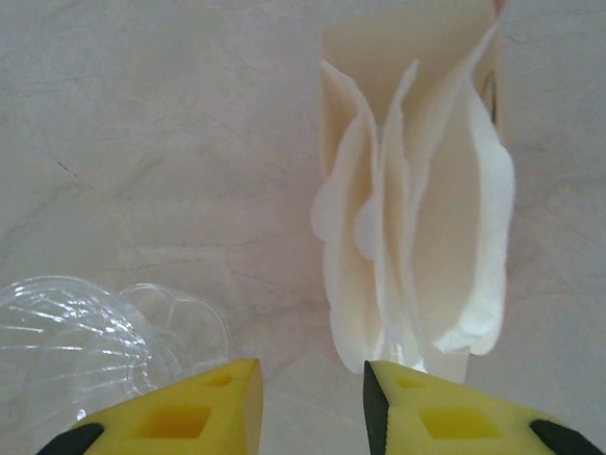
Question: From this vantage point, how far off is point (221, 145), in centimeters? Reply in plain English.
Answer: From the lens, point (221, 145) is about 24.1 centimeters away.

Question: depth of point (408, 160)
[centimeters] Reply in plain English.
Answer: The distance between the lens and point (408, 160) is 11.3 centimeters.

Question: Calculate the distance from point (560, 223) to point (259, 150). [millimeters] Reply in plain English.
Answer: Between point (560, 223) and point (259, 150), the distance is 164 millimeters.

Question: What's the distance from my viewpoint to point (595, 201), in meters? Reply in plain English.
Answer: From the lens, point (595, 201) is about 0.202 meters away.

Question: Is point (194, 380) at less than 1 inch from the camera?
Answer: no

